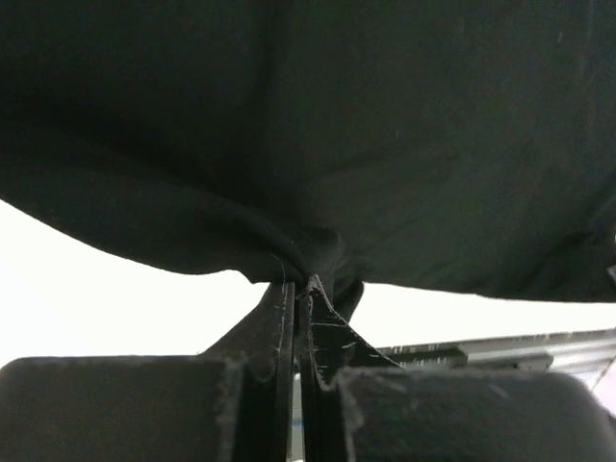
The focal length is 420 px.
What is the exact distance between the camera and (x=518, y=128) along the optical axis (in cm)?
34.0

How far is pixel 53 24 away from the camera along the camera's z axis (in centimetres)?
18.4

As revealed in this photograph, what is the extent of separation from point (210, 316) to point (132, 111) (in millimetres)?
151

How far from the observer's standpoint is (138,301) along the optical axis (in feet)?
0.875

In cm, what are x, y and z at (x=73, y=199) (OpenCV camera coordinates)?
(-12.1, -1.6, 21.0)

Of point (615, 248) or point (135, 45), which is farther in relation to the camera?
point (615, 248)

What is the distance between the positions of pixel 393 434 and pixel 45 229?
0.243m

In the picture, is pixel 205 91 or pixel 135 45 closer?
pixel 135 45

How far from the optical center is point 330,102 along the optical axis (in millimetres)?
259

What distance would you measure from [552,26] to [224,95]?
0.253m

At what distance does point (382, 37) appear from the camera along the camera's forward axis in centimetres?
25.5

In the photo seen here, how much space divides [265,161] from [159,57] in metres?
0.083

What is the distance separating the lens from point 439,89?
11.42 inches

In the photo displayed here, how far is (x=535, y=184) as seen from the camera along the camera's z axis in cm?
38.4

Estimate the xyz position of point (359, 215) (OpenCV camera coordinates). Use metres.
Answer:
(0.038, -0.012, 0.308)

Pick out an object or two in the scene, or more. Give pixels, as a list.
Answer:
- cloth (320, 255)

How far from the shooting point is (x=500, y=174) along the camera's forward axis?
0.356 meters

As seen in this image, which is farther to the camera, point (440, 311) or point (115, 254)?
point (440, 311)
